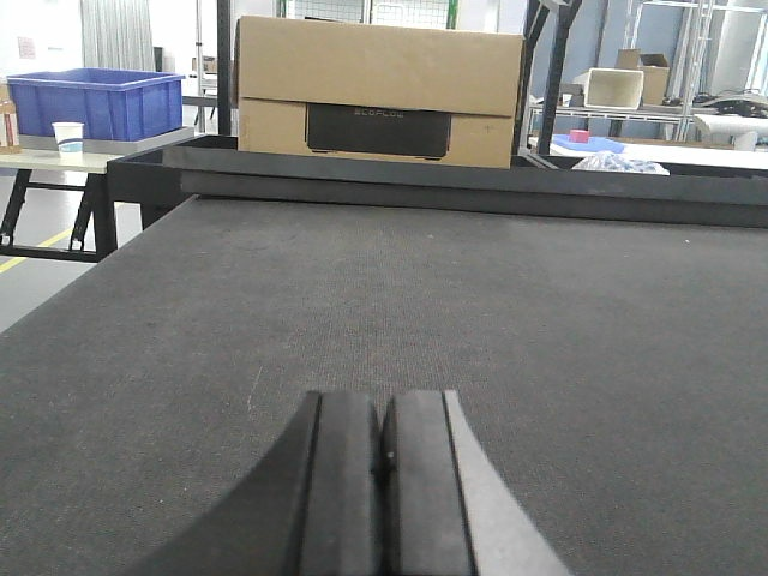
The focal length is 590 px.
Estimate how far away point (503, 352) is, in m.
0.503
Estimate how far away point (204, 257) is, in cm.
70.2
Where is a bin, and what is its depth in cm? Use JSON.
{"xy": [96, 101], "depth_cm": 142.8}
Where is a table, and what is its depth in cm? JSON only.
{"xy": [360, 288], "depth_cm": 62.3}
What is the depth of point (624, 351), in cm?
51.8
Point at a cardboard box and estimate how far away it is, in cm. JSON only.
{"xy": [378, 89], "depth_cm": 93.9}
